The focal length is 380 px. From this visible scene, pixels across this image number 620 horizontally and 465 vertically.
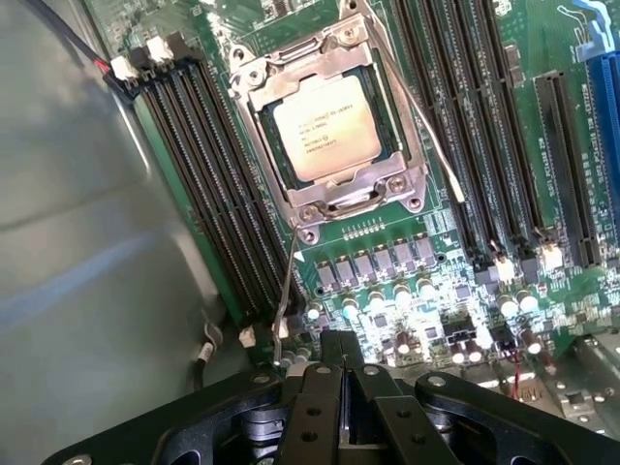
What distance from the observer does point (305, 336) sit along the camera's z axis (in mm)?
225

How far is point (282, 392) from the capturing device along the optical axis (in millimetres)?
105

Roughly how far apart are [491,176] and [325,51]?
0.314ft

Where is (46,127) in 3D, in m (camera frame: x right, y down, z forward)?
(-0.102, -0.043, 0.146)

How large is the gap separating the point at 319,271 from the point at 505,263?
9.0 cm

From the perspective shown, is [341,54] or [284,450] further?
[341,54]

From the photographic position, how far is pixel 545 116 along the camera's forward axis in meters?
0.167

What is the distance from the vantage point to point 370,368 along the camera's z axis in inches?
4.44

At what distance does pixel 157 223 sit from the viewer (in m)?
0.197

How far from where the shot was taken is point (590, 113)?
6.53 inches

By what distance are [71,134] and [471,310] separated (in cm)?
20.9

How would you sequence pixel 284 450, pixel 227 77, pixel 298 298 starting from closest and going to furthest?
pixel 284 450, pixel 227 77, pixel 298 298

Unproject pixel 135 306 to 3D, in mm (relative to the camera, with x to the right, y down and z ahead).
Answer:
(-76, 31, 166)

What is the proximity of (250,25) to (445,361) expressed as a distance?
0.665 ft

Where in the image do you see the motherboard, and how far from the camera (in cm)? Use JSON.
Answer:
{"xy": [417, 262], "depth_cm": 19.9}

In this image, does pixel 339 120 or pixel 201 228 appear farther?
pixel 201 228

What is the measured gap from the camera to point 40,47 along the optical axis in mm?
155

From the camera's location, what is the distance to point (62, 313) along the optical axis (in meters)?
0.131
